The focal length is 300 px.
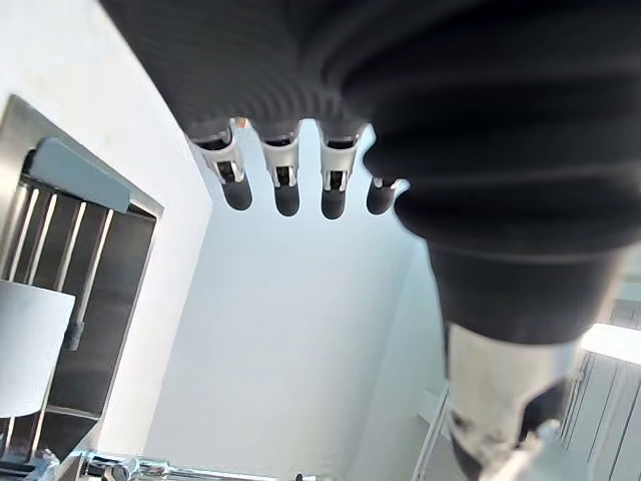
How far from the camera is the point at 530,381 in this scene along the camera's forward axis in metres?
0.087

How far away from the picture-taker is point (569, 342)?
7.6 cm

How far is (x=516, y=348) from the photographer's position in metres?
0.082

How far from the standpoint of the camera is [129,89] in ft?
1.183

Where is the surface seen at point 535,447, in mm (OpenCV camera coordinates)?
(100, 99, 151)

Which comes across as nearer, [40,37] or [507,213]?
[507,213]

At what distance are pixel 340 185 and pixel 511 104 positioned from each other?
0.110 m

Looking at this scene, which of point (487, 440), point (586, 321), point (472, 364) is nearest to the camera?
point (586, 321)

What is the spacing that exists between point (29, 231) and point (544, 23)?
1.177 feet

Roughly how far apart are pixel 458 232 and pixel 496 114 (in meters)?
0.023

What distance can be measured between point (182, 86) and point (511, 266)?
3.18 inches

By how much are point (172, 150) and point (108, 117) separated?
1.066 ft

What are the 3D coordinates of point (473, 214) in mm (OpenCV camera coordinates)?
(28, -6, 60)

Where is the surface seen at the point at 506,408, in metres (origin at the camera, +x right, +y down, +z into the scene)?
(0.074, 0.068, 0.129)

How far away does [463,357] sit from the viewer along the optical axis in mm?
92

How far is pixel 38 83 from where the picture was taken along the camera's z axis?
8.60 inches

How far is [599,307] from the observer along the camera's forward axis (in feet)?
0.224

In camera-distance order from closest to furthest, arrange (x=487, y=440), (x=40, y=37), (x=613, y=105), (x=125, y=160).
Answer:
(x=613, y=105), (x=487, y=440), (x=40, y=37), (x=125, y=160)

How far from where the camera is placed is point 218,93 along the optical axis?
0.067 m

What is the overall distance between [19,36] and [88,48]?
8.4 centimetres

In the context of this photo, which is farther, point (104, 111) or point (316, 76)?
point (104, 111)

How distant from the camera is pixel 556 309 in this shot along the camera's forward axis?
6.9 centimetres
